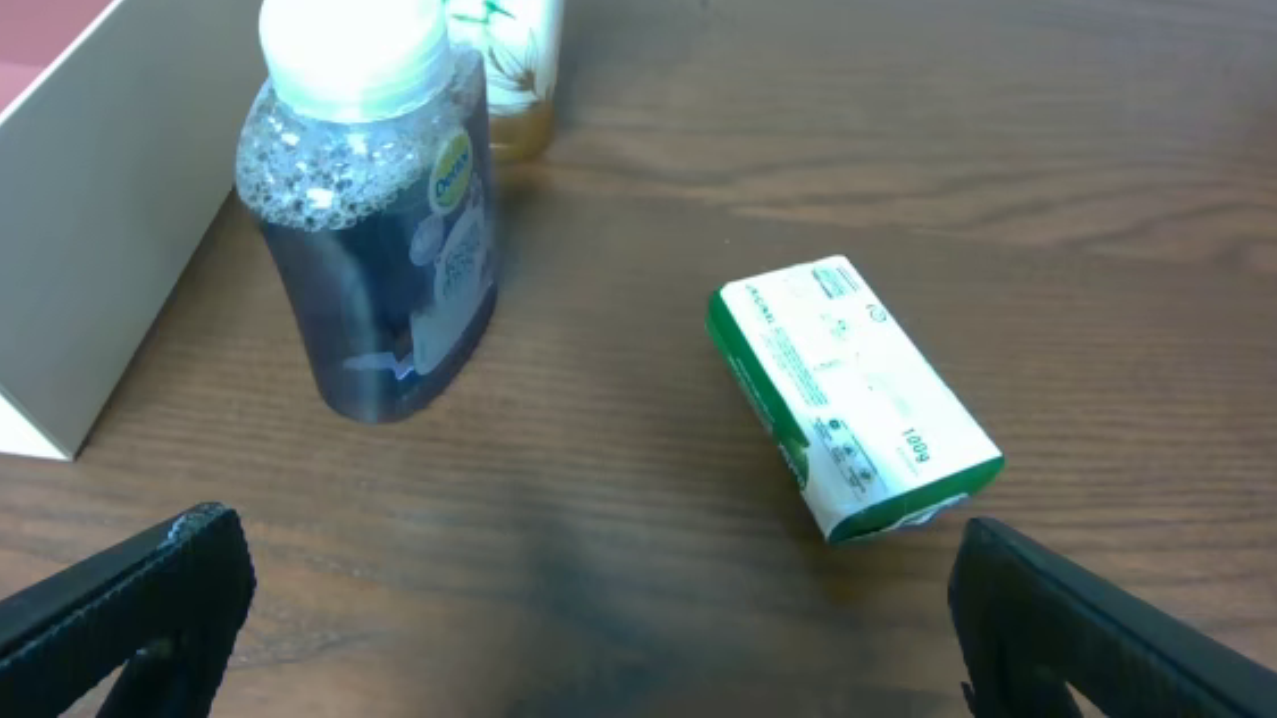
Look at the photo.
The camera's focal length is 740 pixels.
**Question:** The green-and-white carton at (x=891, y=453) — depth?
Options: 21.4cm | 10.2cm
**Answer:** 21.4cm

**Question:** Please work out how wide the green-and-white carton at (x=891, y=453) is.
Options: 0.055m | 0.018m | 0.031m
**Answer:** 0.055m

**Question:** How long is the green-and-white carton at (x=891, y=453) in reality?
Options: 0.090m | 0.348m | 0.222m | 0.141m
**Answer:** 0.090m

